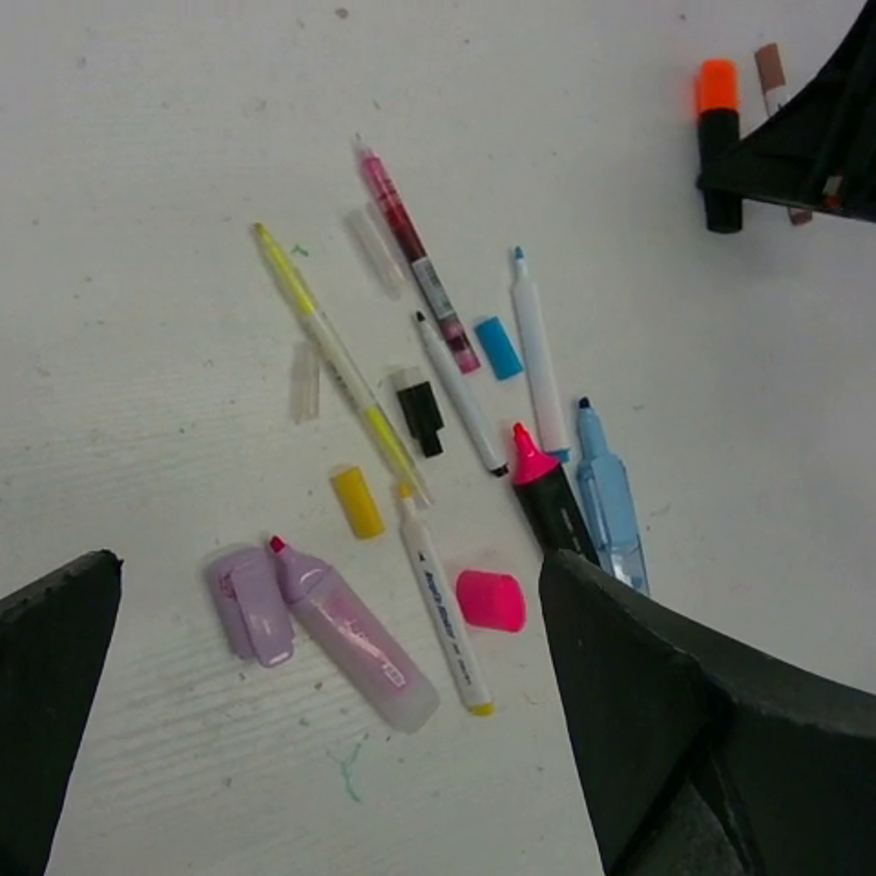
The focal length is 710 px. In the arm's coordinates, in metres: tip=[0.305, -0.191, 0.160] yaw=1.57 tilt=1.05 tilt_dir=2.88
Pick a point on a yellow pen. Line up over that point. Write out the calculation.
Yellow pen: pixel (344, 373)
Where the gripper would land: (200, 556)
Gap right in the image ≈ 0.058 m
Gap up in the image ≈ 0.079 m
Image right, in the arm's axes = (cos(yaw), sin(yaw)) = (cos(1.57), sin(1.57)) = (0.001, 1.000)
Image up, in the arm's axes = (-sin(yaw), cos(yaw)) = (-1.000, 0.001)
Move = gap right × image right + gap up × image up = 0.058 × (0.001, 1.000) + 0.079 × (-1.000, 0.001) = (-0.079, 0.058) m
Target = tip + move = (0.305, -0.191) + (-0.079, 0.058) = (0.226, -0.133) m
Length of the move = √((-0.079)² + 0.058²) = 0.098 m
Lined up to begin with (within 0.02 m)? 0.098 ≥ 0.02, so no
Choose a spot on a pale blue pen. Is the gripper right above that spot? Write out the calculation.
Pale blue pen: pixel (604, 484)
Where the gripper would land: (200, 556)
Gap right in the image ≈ 0.199 m
Gap up in the image ≈ 0.036 m
Image right, in the arm's axes = (cos(yaw), sin(yaw)) = (cos(1.57), sin(1.57)) = (0.001, 1.000)
Image up, in the arm's axes = (-sin(yaw), cos(yaw)) = (-1.000, 0.001)
Move = gap right × image right + gap up × image up = 0.199 × (0.001, 1.000) + 0.036 × (-1.000, 0.001) = (-0.036, 0.199) m
Target = tip + move = (0.305, -0.191) + (-0.036, 0.199) = (0.269, 0.008) m
Length of the move = √((-0.036)² + 0.199²) = 0.202 m
Lined up (within 0.02 m)? 0.202 ≥ 0.02, so no
